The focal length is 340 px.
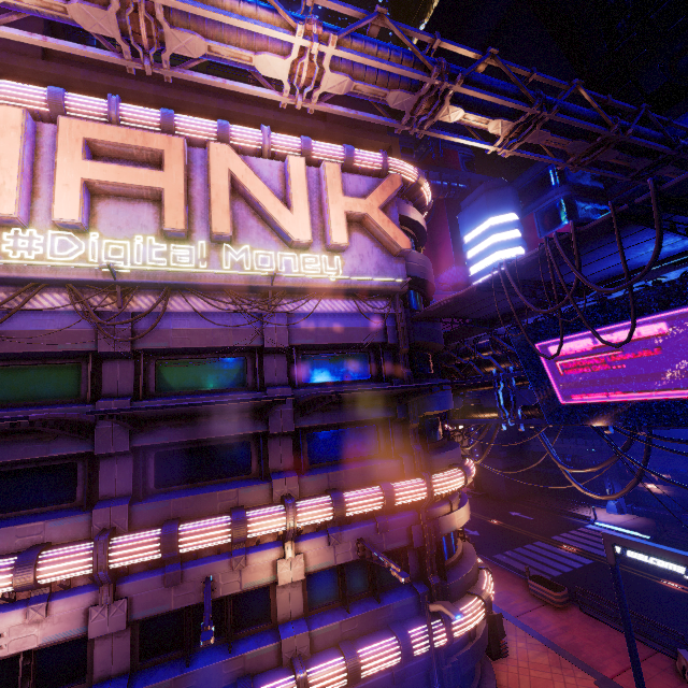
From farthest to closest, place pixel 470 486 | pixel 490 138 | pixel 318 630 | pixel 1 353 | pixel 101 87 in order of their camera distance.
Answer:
pixel 490 138 → pixel 470 486 → pixel 101 87 → pixel 318 630 → pixel 1 353

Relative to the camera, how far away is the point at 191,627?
1042 centimetres

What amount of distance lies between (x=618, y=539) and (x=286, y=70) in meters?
19.2

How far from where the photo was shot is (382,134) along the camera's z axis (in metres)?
18.3

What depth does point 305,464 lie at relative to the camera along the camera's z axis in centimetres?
1258

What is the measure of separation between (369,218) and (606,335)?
9.17m

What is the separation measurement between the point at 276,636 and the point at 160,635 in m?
3.44

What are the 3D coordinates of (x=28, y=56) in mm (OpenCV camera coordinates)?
(-12174, -11096, 13273)

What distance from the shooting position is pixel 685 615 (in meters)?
18.1

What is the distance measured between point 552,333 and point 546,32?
218 feet

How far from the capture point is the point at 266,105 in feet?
55.6

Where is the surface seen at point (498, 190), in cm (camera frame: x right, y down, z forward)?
(2157, -2142, 4809)

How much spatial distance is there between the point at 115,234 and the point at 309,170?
716 cm

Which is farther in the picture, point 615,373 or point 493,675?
point 493,675

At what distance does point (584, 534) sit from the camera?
95.3ft

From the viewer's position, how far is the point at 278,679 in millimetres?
10016

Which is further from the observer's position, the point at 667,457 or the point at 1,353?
the point at 667,457

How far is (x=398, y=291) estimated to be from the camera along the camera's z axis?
13.9 m

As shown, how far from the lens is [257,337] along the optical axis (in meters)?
12.4

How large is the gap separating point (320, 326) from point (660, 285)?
1057 cm

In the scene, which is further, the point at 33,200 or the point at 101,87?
the point at 101,87

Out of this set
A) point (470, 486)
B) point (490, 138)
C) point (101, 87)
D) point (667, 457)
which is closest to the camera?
point (101, 87)

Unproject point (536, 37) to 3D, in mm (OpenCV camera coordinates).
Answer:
(30413, -48373, 54219)
